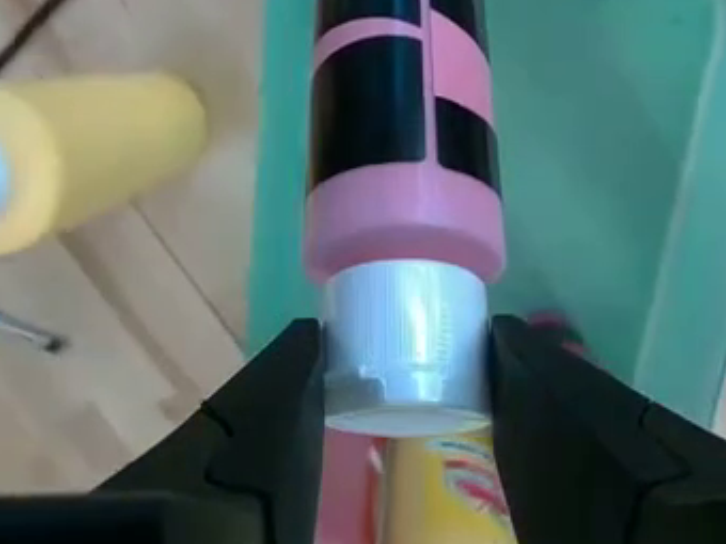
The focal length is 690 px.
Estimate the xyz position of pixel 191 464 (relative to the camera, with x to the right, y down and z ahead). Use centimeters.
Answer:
(-1.6, 1.7, 6.3)

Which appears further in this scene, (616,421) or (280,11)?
(280,11)

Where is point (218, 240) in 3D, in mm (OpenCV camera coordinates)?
(-70, -16, 336)

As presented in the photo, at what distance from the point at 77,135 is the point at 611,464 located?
18.5 centimetres

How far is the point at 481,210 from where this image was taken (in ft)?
0.347

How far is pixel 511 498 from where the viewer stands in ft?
0.316

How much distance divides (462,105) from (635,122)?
220mm

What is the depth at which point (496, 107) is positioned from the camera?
31.2 cm

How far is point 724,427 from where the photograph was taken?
0.341 metres

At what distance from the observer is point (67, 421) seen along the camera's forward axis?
1.230ft

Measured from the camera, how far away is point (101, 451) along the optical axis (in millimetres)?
379

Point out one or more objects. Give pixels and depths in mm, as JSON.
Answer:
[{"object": "pink paint bottle", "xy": [400, 82], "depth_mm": 109}]

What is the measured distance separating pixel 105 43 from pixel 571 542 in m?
0.305

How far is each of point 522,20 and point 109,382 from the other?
0.271 m

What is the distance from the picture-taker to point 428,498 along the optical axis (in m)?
0.241

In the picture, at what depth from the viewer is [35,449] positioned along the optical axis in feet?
1.254

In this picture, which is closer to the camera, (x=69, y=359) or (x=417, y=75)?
(x=417, y=75)

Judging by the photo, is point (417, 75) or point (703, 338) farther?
point (703, 338)
